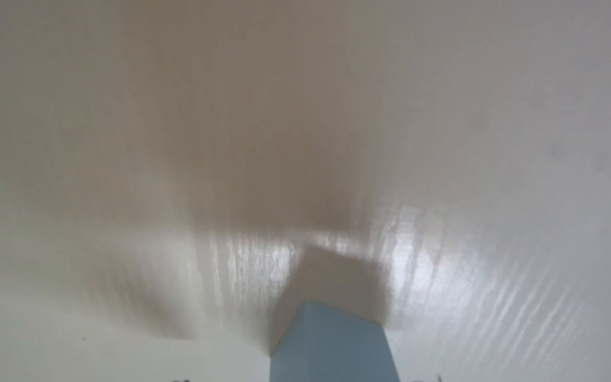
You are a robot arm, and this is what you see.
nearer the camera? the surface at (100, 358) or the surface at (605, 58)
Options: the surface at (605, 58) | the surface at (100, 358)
the surface at (605, 58)
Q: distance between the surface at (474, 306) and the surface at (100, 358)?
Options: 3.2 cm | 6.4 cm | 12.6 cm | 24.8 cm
12.6 cm
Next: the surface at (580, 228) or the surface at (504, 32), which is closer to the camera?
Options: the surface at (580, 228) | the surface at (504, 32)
the surface at (504, 32)
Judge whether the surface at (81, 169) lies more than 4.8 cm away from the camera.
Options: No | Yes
Yes
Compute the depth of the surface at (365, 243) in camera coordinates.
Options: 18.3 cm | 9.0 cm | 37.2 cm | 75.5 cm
9.0 cm
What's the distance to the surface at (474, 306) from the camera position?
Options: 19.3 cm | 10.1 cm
10.1 cm
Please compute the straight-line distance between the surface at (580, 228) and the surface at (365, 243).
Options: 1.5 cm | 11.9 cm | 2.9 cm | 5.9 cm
5.9 cm
